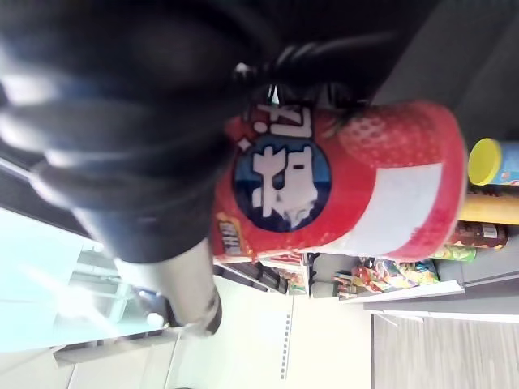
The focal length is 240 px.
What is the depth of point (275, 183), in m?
0.079
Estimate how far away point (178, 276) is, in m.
0.076
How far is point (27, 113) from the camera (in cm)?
4.5
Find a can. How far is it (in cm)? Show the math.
Pixel: (368, 182)
Edges: (338, 253), (341, 112)
Size in the image = √((341 − 338)² + (253 − 112)²) = 141 px
True size ≈ 5.0 cm
Depth = focal length × true size ÷ size in the image = 240 × 5.0 ÷ 141 = 8.5 cm
